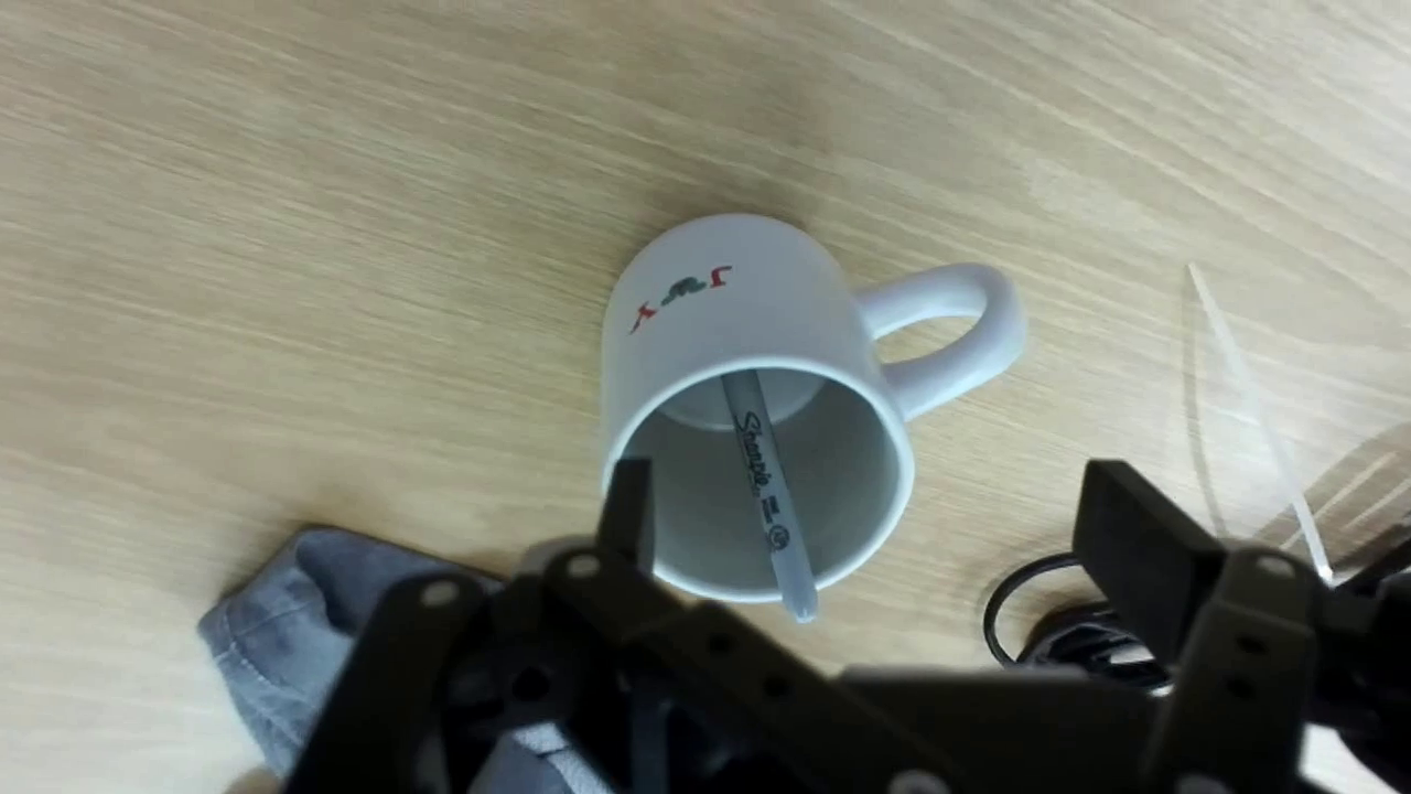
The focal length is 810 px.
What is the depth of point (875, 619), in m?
0.404
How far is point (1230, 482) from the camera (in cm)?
37.5
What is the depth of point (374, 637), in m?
0.099
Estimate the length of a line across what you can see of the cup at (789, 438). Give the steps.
Real size ≈ 12.1 cm
Edges: (753, 602), (830, 255)
Apparent size = √((830 - 753)² + (602 - 255)²) = 355 px
